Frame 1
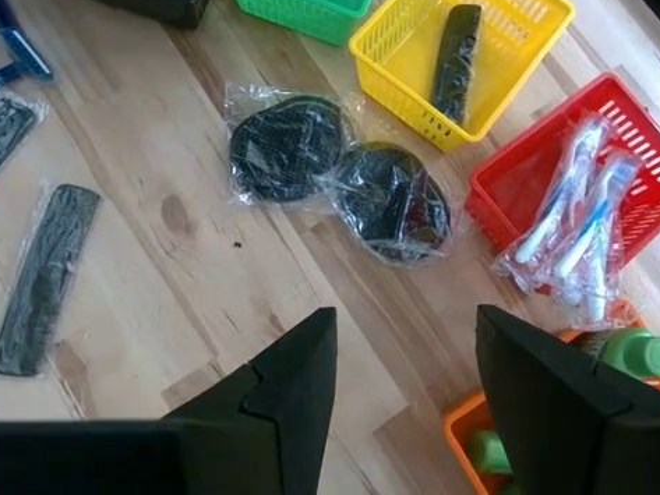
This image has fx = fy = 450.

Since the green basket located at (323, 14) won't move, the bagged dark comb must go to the right in the image to meet it.
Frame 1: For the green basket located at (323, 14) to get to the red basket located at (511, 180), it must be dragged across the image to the right.
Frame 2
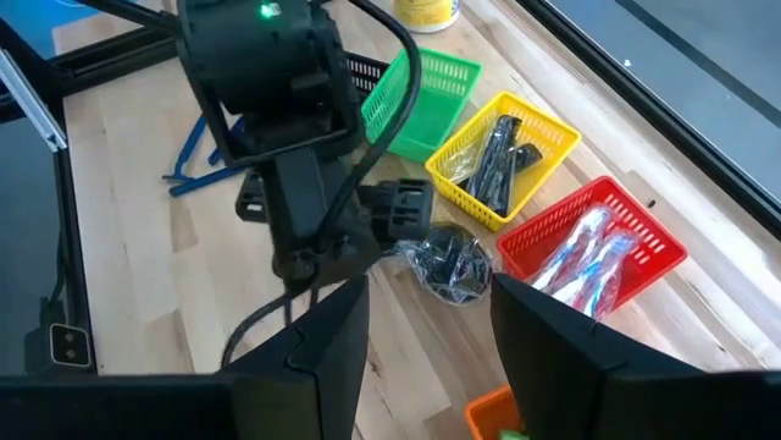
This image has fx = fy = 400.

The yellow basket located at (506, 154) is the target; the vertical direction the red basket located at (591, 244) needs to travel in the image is up.
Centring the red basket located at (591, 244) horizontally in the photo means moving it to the left.
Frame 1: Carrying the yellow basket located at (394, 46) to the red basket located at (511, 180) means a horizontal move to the right in the frame.
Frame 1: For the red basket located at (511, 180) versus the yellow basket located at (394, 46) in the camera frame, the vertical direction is down.
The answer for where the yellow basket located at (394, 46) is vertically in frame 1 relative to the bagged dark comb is up.
